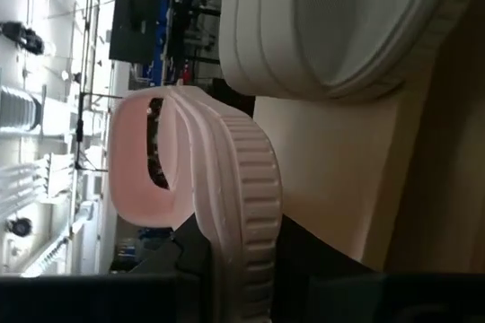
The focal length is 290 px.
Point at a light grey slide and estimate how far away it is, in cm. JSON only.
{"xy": [309, 49], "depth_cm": 12.9}
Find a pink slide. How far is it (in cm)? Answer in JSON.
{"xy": [217, 158], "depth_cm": 7.9}
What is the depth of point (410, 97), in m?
0.131
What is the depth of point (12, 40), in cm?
393.8
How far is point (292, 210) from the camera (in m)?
0.219
